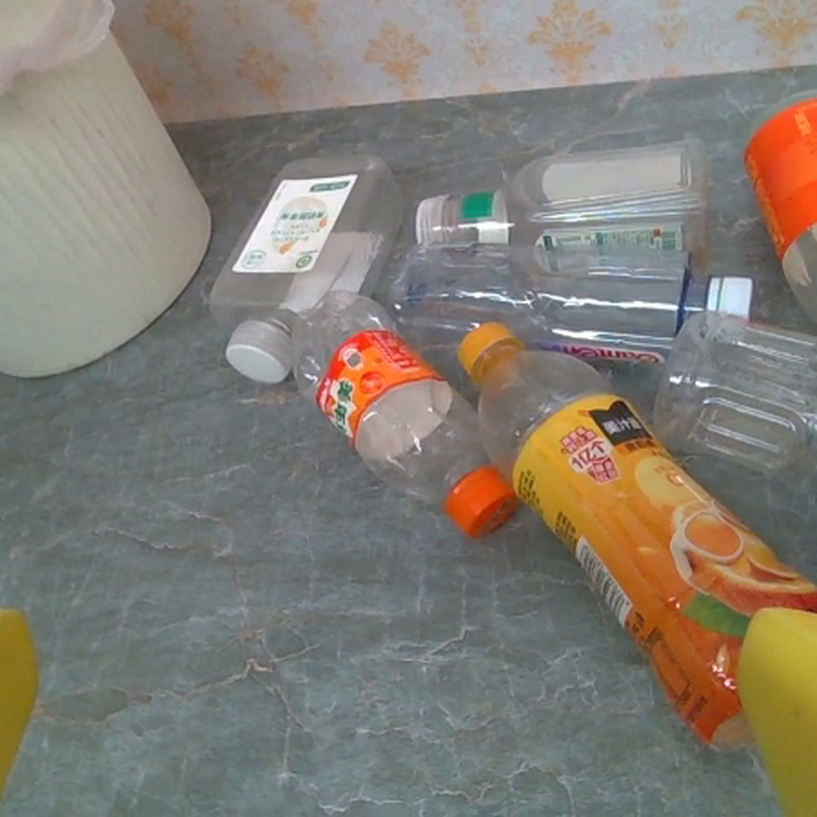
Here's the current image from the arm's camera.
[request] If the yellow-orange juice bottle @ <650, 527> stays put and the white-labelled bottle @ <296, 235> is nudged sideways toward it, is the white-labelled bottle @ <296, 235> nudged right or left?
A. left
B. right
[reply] B. right
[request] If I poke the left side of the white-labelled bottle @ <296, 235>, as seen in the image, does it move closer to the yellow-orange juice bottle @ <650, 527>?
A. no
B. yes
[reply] B. yes
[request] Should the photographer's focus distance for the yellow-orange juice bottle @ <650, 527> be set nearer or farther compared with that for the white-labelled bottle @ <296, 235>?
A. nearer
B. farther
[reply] A. nearer
